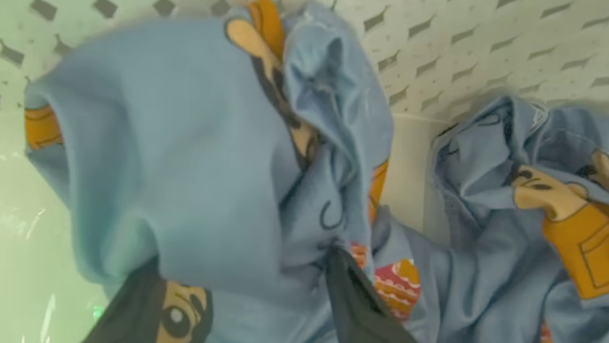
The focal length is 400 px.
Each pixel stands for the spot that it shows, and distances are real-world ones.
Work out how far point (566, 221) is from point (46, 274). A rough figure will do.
It comes to 15 cm.

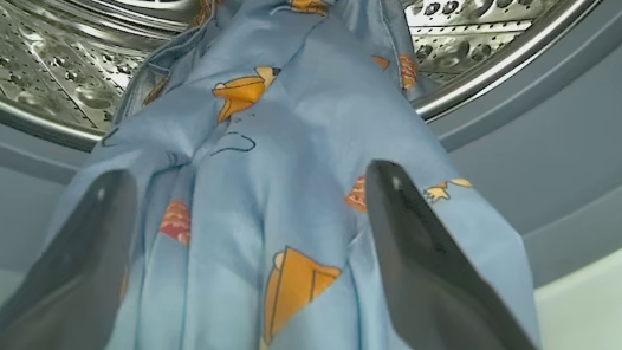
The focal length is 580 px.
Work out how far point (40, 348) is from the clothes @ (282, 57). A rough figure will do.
It comes to 17 cm.

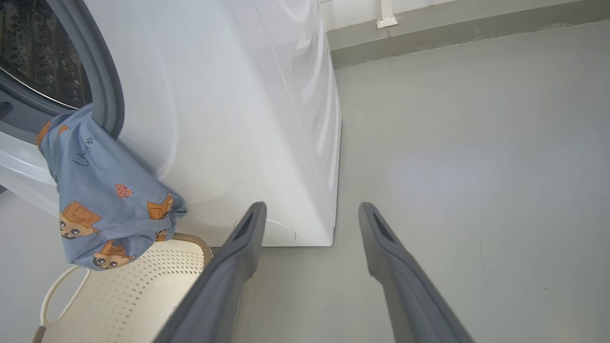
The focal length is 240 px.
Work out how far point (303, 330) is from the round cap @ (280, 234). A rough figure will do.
It comes to 15 cm.

